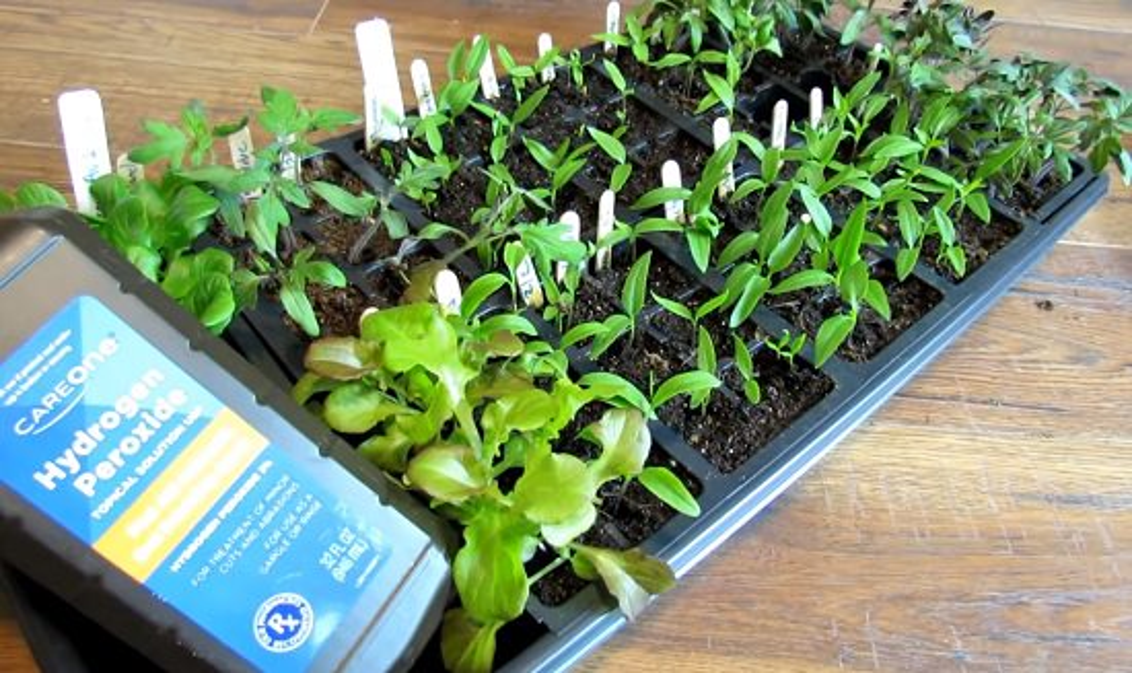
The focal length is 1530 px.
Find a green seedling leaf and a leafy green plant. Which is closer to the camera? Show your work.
Green seedling leaf: at (492, 567), depth ≈ 64.0 cm
Leafy green plant: at (169, 243), depth ≈ 73.6 cm
Compare the depths: 64.0 < 73.6
Closer: green seedling leaf
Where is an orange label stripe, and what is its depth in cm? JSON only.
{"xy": [182, 497], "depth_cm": 59.5}
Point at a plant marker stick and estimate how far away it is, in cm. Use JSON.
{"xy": [379, 83], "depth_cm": 87.6}
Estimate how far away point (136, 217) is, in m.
0.72
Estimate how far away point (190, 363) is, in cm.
60.3
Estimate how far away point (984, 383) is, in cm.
83.2
